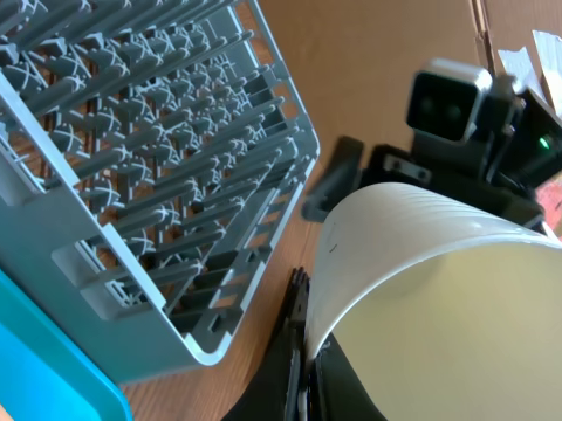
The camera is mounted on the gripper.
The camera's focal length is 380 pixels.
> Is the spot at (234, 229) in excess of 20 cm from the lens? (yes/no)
yes
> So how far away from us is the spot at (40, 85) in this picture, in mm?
316 mm
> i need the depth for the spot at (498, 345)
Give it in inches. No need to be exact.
5 in
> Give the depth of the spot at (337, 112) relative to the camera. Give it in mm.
924 mm
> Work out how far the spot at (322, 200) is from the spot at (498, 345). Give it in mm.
144 mm
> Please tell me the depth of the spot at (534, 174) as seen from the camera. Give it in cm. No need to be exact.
28 cm
